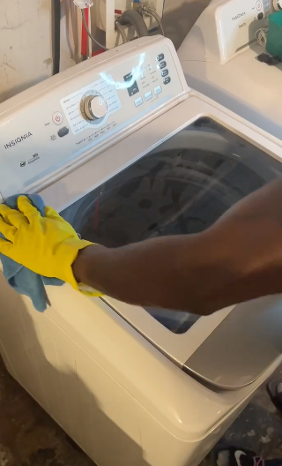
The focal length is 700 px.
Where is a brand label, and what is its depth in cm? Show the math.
Location: (18, 140)
Edges: (4, 147), (31, 133)
Apparent size = √((31 - 4)² + (147 - 133)²) = 30 px
Physical size ≈ 8.0 cm
Distance from the camera = focal length · physical size / apparent size = 700 · 8.0 / 30 = 186.7 cm
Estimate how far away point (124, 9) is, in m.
2.40
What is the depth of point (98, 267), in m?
1.59
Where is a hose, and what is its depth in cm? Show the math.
Location: (89, 32)
Edges: (81, 10), (104, 49)
Apparent size = √((104 - 81)² + (49 - 10)²) = 45 px
Physical size ≈ 14.0 cm
Distance from the camera = focal length · physical size / apparent size = 700 · 14.0 / 45 = 217.8 cm
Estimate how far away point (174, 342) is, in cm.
171.0
